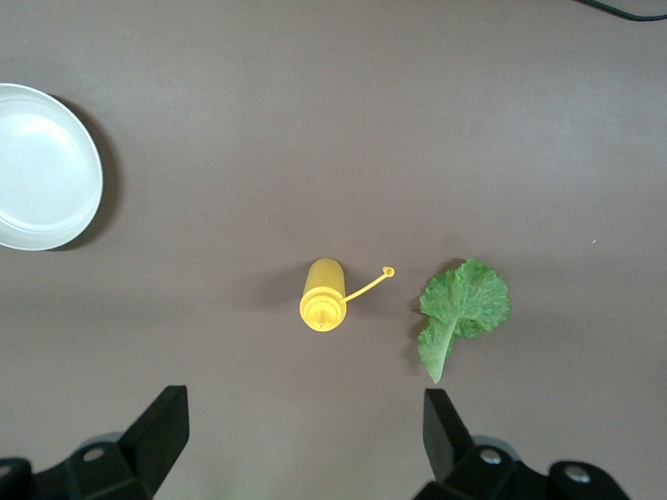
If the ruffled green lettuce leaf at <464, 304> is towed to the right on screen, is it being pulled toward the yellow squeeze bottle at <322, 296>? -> no
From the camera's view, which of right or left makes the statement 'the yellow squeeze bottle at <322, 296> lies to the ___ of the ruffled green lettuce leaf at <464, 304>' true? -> left
